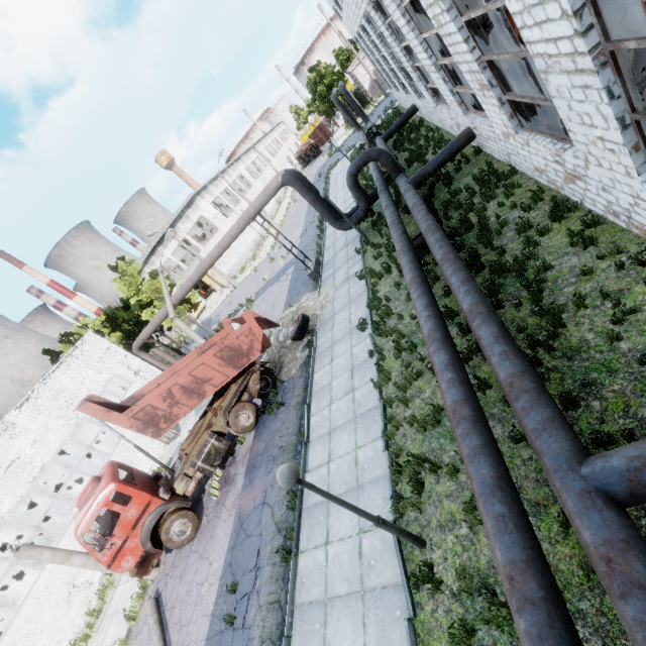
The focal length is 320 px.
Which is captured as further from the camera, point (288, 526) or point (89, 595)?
point (89, 595)

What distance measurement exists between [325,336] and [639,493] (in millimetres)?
10942

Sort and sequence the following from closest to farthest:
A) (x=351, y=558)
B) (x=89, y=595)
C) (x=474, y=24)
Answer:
(x=351, y=558) → (x=474, y=24) → (x=89, y=595)

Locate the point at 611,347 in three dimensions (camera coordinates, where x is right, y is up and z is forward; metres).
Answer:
(5.03, -0.43, 5.64)

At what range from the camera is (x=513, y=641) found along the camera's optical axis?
14.4 ft

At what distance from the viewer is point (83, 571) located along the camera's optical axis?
15000 mm

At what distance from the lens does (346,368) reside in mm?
11234

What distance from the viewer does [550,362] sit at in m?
6.25

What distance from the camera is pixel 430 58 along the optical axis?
11.3 metres

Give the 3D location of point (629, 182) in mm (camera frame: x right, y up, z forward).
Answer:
(5202, 2391, 5484)

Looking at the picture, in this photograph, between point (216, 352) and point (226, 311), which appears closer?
point (216, 352)

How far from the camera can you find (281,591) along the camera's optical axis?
7.66 m

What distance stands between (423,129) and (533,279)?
18068 mm

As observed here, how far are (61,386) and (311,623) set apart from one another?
19.1m

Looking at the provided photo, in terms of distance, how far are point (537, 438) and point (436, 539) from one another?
9.36ft

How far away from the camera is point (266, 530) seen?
9.30 metres

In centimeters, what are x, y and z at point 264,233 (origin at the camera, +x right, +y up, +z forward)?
(-823, 1267, 4581)

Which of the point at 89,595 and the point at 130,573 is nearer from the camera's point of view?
the point at 130,573

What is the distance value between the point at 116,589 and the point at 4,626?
341 inches

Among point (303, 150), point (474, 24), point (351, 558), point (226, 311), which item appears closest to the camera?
point (351, 558)

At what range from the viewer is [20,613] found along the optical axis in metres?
13.1

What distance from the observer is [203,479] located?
14.3m

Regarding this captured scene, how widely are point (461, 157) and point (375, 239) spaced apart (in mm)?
5067
